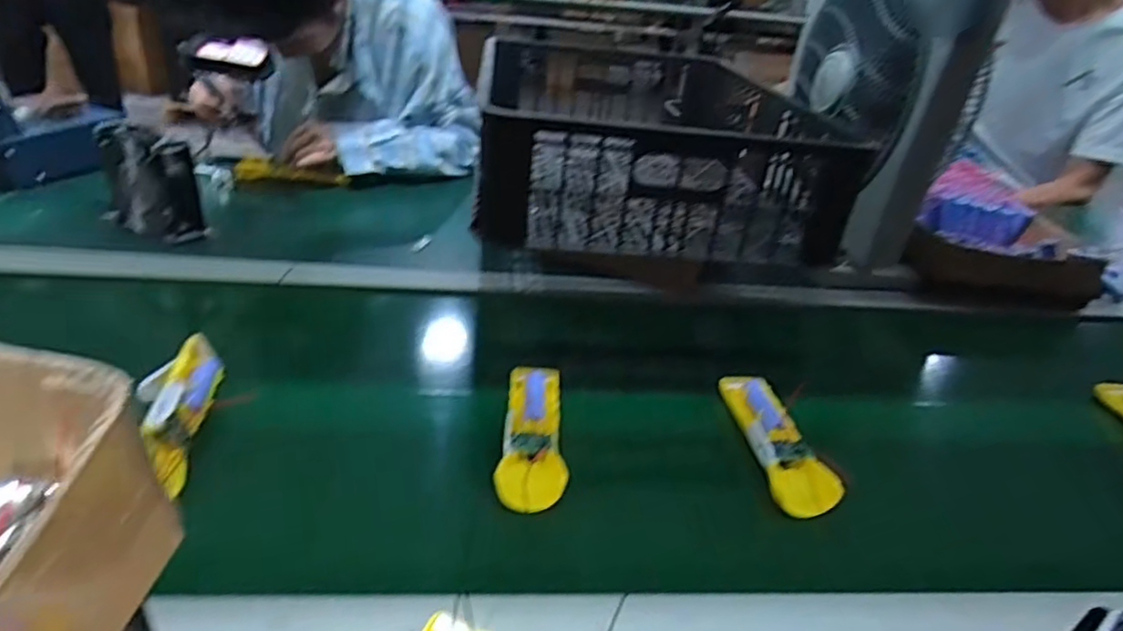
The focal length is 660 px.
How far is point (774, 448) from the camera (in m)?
0.570
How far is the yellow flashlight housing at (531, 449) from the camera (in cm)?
55.8
